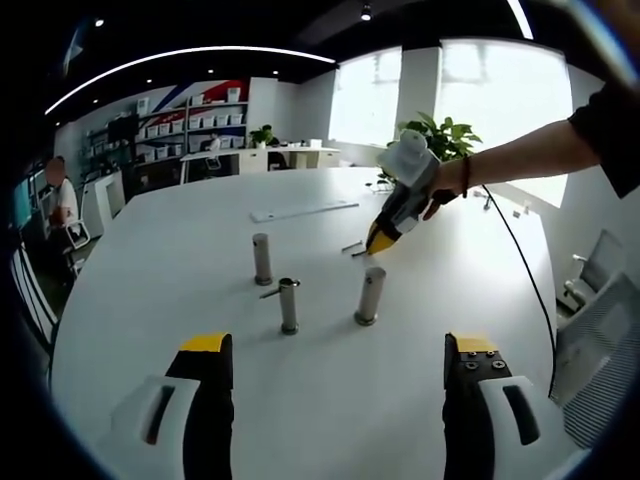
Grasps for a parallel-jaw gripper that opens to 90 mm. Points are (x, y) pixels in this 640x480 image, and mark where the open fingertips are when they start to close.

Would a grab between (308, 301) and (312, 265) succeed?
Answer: No

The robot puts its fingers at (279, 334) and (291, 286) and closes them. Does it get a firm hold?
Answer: Yes

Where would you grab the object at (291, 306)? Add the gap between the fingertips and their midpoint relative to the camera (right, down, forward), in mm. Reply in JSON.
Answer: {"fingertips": [[273, 329], [300, 292]], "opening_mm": 54, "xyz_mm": [-42, 62, 187]}

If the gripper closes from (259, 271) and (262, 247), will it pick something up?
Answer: Yes

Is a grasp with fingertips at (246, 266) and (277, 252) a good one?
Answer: Yes

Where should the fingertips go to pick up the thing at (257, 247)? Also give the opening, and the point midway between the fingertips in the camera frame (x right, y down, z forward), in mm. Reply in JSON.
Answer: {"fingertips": [[246, 260], [277, 257]], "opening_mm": 40, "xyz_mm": [-88, 20, 253]}

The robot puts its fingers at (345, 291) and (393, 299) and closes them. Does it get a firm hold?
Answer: Yes

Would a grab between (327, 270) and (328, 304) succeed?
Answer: No

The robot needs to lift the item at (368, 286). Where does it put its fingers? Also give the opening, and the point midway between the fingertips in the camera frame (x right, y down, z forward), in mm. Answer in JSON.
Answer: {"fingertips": [[337, 294], [400, 296]], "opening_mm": 67, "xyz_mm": [37, 54, 210]}

